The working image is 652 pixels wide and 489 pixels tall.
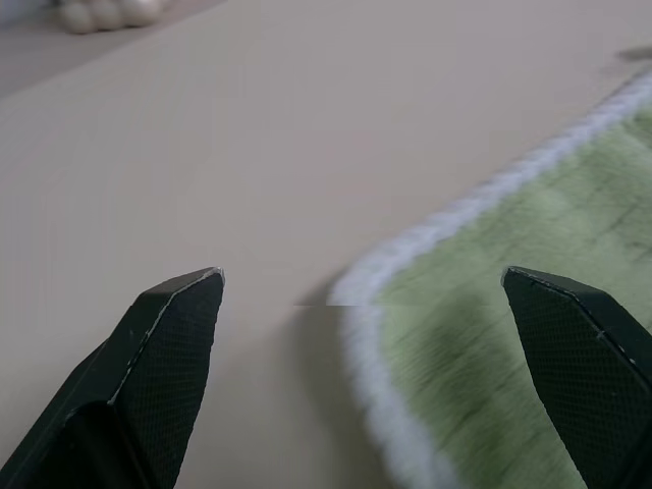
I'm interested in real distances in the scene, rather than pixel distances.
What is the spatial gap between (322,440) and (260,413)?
18mm

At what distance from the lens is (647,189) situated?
0.139 m

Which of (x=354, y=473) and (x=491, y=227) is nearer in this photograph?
(x=354, y=473)

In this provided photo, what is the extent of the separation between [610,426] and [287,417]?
0.069 m

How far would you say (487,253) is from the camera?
129 millimetres

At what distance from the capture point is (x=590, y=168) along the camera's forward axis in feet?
0.486

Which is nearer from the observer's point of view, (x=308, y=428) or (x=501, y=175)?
(x=308, y=428)

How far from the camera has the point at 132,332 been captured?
66 mm

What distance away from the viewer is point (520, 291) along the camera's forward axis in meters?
0.093

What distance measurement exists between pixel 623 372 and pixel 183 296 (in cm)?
7.7

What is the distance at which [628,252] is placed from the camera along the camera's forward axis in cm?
12.5

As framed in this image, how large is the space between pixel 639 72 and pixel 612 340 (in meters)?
0.182

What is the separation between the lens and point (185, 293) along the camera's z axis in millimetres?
80

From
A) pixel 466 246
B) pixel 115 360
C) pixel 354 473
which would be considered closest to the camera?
pixel 115 360

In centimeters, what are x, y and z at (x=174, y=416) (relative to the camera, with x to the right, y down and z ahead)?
(-2.7, 3.0, 7.1)

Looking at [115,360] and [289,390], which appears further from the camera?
[289,390]

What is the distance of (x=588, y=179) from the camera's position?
145mm

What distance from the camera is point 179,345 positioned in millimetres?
75

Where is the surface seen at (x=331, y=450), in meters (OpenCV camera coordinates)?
(0.001, 0.049, 0.095)

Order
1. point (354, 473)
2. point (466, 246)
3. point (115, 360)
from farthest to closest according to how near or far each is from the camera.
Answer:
1. point (466, 246)
2. point (354, 473)
3. point (115, 360)

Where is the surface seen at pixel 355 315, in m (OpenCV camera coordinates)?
(0.009, 0.020, 0.119)

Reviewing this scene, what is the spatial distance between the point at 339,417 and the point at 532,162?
0.120 m

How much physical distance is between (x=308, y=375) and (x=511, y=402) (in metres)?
0.052
